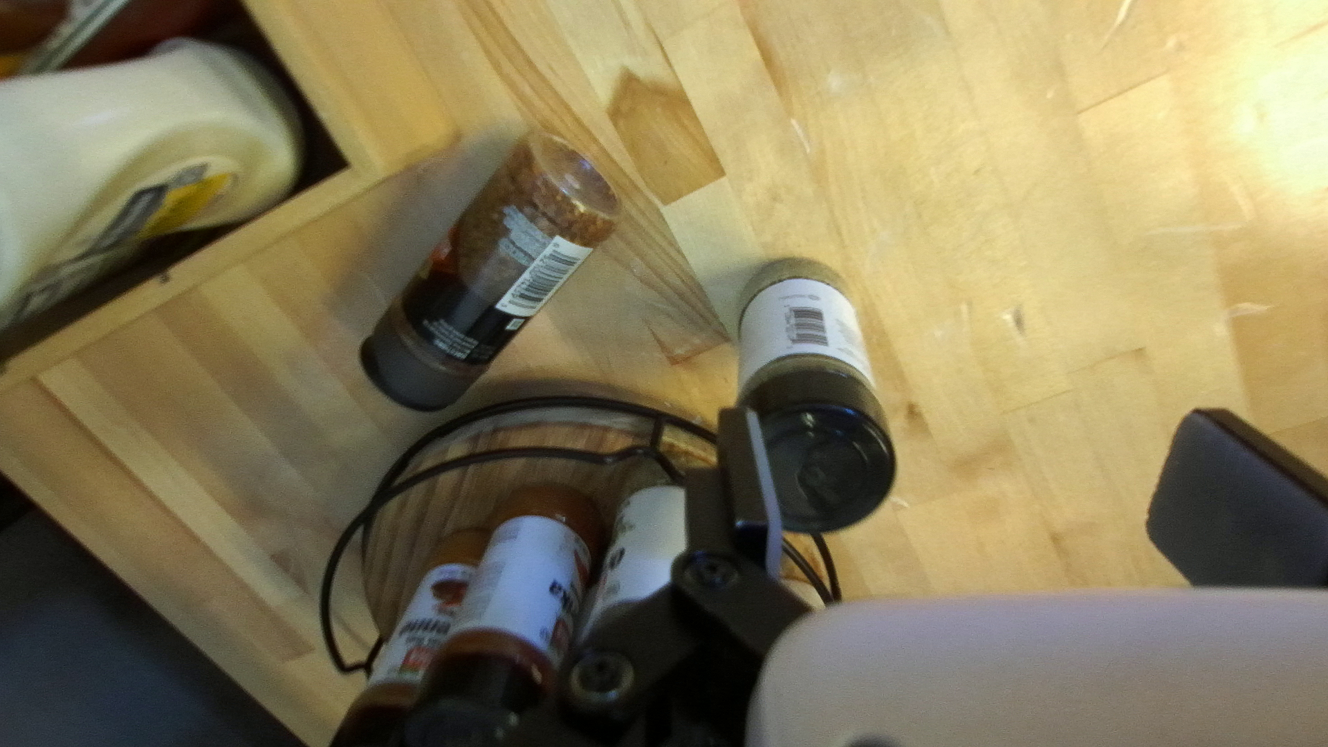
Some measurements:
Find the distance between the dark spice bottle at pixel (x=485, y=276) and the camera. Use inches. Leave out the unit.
9.8
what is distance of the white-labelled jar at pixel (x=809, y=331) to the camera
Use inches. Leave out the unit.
8.7
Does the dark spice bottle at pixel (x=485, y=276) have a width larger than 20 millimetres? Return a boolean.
True
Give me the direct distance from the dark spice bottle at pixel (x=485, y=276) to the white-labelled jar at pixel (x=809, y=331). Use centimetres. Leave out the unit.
11.1
